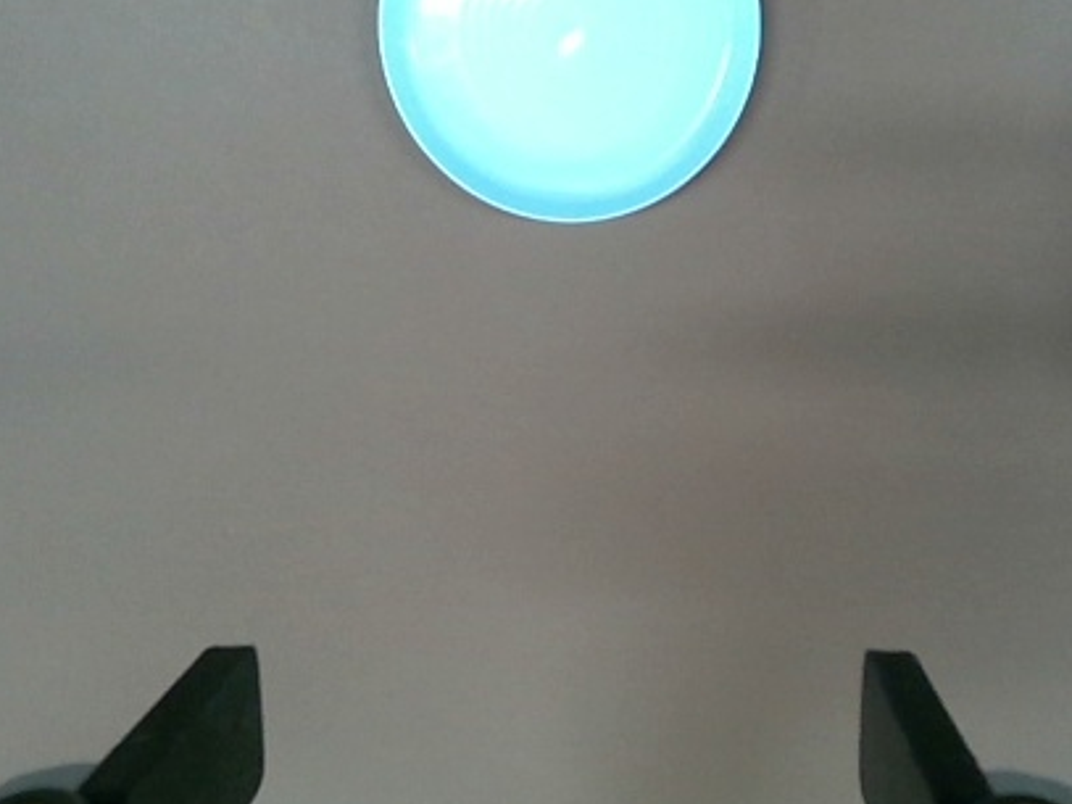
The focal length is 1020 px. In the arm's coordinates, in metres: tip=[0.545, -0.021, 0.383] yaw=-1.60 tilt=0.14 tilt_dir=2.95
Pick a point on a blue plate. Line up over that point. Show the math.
Blue plate: at (570, 25)
Where the gripper would land: (621, 272)
Error right in the image ≈ -0.023 m
Error up in the image ≈ 0.127 m
Image right, in the arm's axes = (cos(yaw), sin(yaw)) = (cos(-1.60), sin(-1.60)) = (-0.029, -1.000)
Image up, in the arm's axes = (-sin(yaw), cos(yaw)) = (1.000, -0.029)
Move = error right × image right + error up × image up = -0.023 × (-0.029, -1.000) + 0.127 × (1.000, -0.029) = (0.128, 0.019) m
Goal = tip + move = (0.545, -0.021) + (0.128, 0.019) = (0.673, -0.002) m
Length of the move = √(0.128² + 0.019²) = 0.129 m
Lined up already (within 0.02 m)? 0.129 ≥ 0.02, so no
